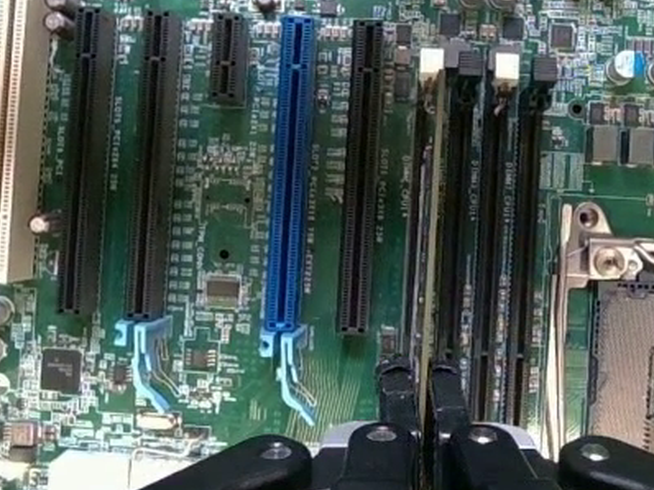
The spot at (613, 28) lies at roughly 18.5 cm from the camera.
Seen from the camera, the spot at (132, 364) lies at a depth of 18.3 cm.
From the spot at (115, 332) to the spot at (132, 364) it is 2.1 cm.
